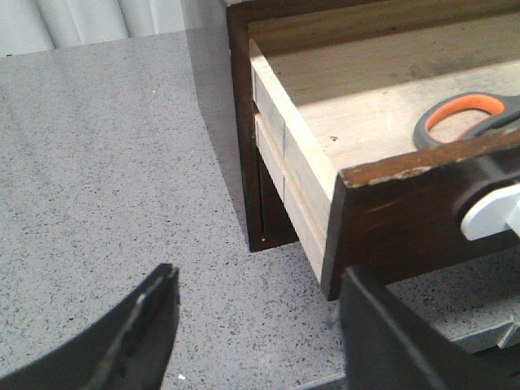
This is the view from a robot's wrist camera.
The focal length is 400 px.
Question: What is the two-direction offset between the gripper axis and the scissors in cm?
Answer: 16.4 cm to the right, 2.1 cm up

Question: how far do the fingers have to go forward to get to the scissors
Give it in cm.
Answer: 16.9 cm

